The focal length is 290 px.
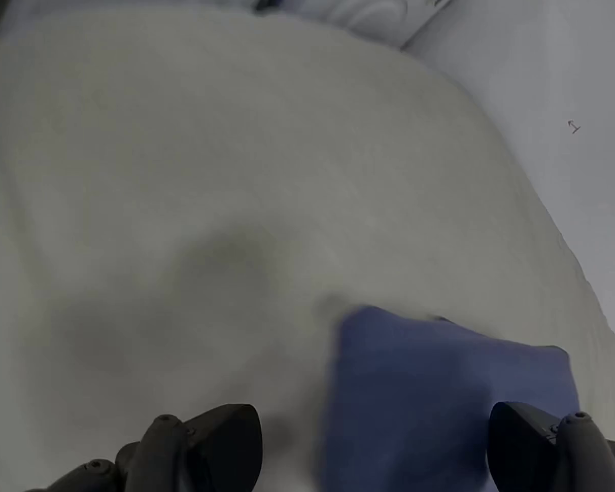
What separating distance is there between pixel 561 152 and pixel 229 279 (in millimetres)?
1132

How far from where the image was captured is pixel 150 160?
0.153 meters

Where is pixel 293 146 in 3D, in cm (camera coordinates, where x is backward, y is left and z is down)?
(-21.7, 1.3, -7.6)

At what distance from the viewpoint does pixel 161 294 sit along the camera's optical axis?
126 millimetres

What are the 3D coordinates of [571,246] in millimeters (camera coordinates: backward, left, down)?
(-790, -1011, -24)

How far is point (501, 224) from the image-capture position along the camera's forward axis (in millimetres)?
363

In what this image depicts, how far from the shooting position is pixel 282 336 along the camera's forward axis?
145 millimetres

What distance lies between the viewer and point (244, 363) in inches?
5.09

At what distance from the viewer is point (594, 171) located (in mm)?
638

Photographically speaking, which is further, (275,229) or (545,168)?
(545,168)

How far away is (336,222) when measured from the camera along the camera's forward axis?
202 millimetres

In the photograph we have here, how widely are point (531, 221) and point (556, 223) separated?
1.820ft

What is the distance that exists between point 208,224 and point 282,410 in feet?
0.337

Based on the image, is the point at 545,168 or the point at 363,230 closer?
the point at 363,230

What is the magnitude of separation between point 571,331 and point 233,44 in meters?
0.657

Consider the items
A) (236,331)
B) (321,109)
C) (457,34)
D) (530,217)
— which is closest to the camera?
(236,331)

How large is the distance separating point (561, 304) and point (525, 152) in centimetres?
69.9

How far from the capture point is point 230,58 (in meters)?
0.231

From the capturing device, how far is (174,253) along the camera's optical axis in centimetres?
13.8

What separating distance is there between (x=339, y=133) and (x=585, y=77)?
1025 mm

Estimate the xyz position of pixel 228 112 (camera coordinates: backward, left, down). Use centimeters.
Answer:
(-19.7, 6.1, -9.7)

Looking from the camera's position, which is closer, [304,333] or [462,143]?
[304,333]

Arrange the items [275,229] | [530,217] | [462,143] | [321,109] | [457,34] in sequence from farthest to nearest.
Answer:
[457,34] > [530,217] > [462,143] > [321,109] > [275,229]
